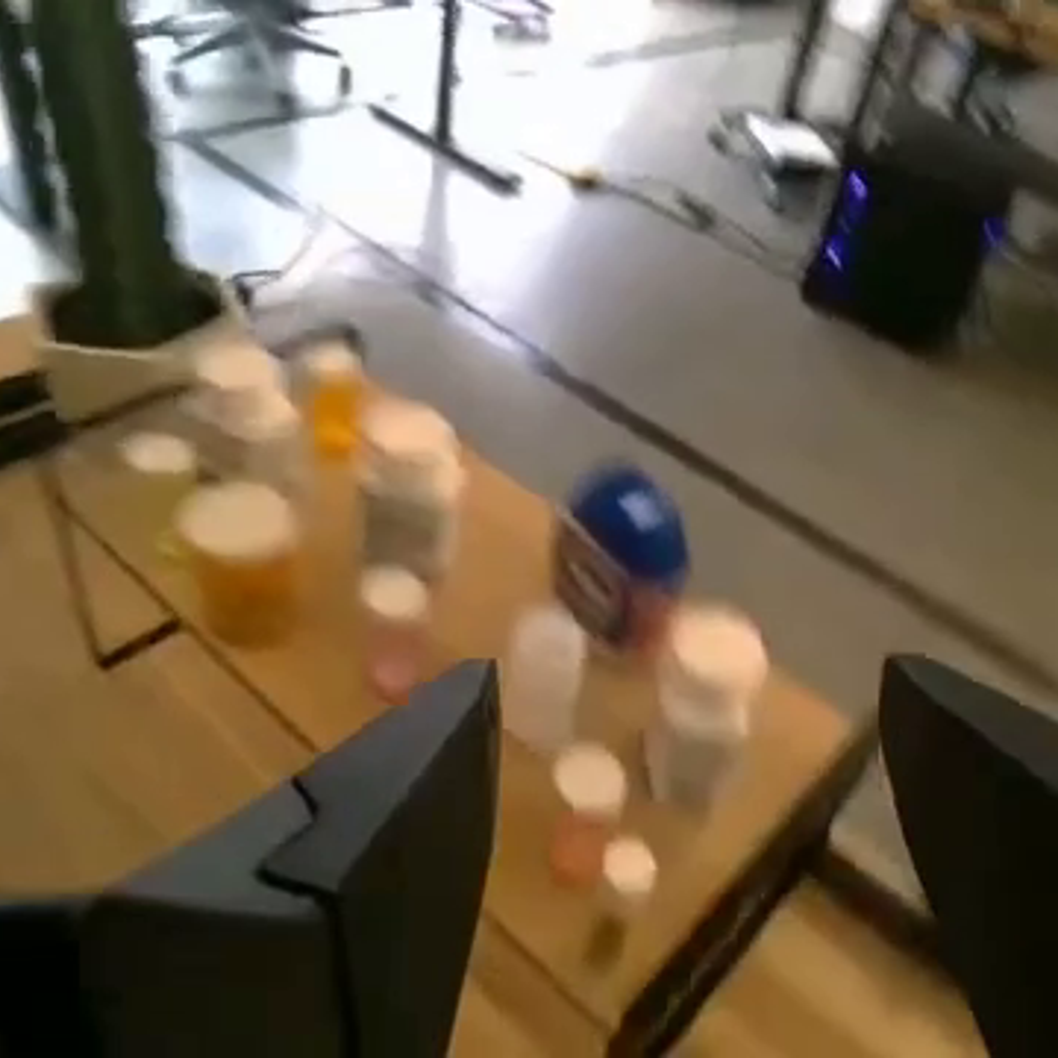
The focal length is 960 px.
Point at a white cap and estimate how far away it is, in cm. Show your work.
Pixel: (586, 768)
Opposite edges: (553, 781), (627, 781)
Apparent size = 627 − 553 = 74 px
True size ≈ 2.8 cm
Depth = focal length × true size ÷ apparent size = 960 × 2.8 ÷ 74 = 36.3 cm
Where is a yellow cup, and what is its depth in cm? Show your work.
Pixel: (233, 515)
Opposite edges: (238, 483), (238, 642)
Apparent size = 642 − 483 = 159 px
True size ≈ 7.4 cm
Depth = focal length × true size ÷ apparent size = 960 × 7.4 ÷ 159 = 44.7 cm
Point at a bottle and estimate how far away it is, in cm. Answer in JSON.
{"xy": [709, 680], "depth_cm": 37.5}
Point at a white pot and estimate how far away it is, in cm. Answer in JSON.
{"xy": [98, 377], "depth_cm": 61.2}
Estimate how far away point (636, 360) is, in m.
2.60
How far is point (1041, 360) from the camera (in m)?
3.01
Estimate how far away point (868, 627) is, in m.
1.99
